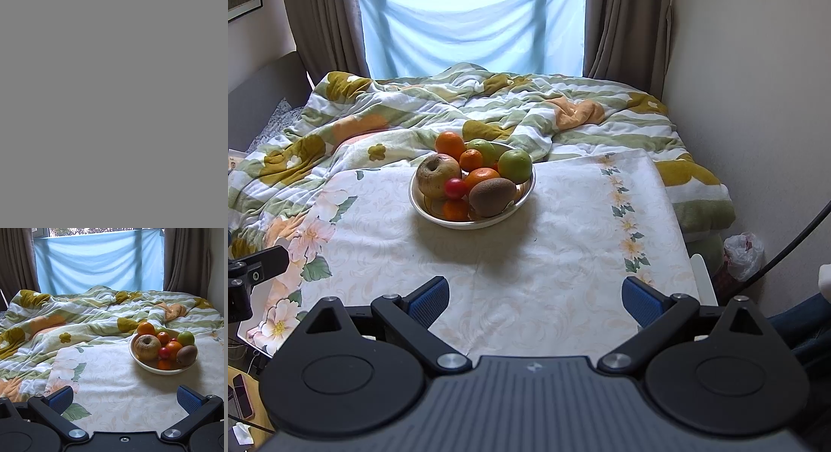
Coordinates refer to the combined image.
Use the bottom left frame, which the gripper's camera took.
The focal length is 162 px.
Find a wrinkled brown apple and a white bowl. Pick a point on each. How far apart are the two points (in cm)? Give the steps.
Wrinkled brown apple: pixel (147, 347), depth ≈ 40.2 cm
White bowl: pixel (165, 371), depth ≈ 36.9 cm
Offset across the image ≈ 6.8 cm
Depth offset = 40.2 − 36.9 = 3.3 cm
Total distance = √(offset across the image² + depth offset²) = √(6.8² + 3.3²) = 7.6 cm
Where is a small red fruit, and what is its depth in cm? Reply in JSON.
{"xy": [164, 352], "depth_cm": 39.2}
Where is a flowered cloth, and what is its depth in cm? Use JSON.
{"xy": [116, 383], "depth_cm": 39.0}
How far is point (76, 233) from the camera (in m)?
1.190
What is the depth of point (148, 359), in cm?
41.6
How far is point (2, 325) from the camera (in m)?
0.856
